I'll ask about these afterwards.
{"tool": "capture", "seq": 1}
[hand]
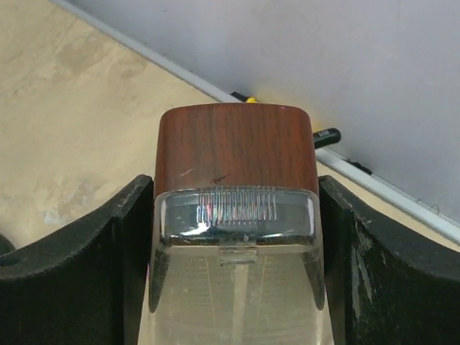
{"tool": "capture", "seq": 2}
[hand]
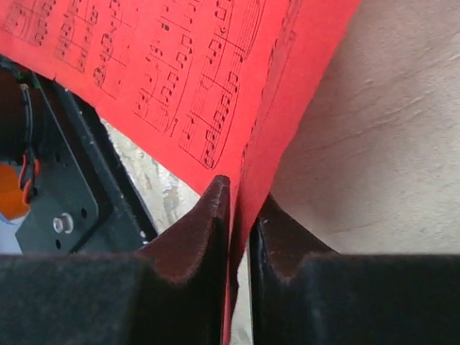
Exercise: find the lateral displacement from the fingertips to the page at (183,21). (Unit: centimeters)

2.4cm to the left

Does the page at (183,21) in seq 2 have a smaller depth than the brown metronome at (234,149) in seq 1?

no

